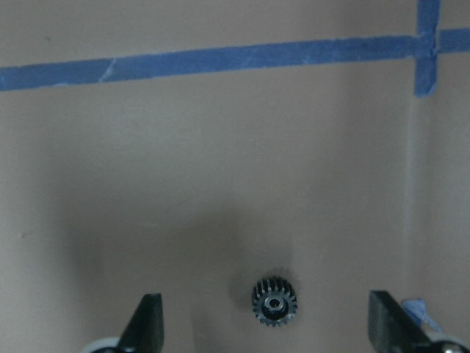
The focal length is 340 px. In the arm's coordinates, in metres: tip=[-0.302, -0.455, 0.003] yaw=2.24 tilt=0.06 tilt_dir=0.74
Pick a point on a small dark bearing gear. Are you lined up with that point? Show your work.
Small dark bearing gear: at (273, 298)
Going straight down, the gripper lands at: (262, 293)
Offset right in the image: about 0.005 m
Offset up in the image: about -0.003 m
Image right, in the arm's axes = (cos(yaw), sin(yaw)) = (cos(2.24), sin(2.24)) = (-0.620, 0.784)
Image up, in the arm's axes = (-sin(yaw), cos(yaw)) = (-0.784, -0.620)
Move = offset right * image right + offset up * image up = 0.005 * (-0.620, 0.784) + (-0.003) * (-0.784, -0.620) = (-0.001, 0.006) m
Goal = tip + move = (-0.302, -0.455) + (-0.001, 0.006) = (-0.303, -0.449) m
Distance to move = sqrt((-0.001)^2 + 0.006^2) = 0.006 m
Lined up (within 0.02 m)? 0.006 < 0.02, so yes
